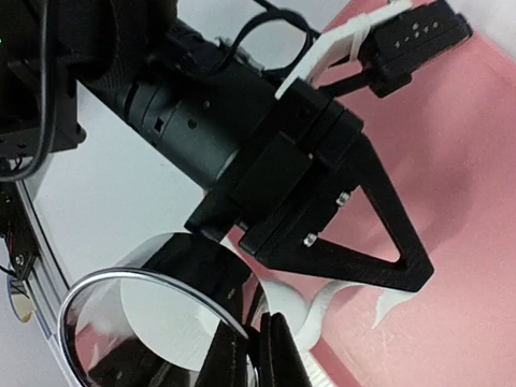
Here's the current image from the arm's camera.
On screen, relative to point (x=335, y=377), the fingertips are higher.
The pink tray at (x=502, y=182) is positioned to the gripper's right.
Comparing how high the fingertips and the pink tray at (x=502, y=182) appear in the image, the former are lower.
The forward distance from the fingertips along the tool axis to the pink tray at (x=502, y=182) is 0.094m.
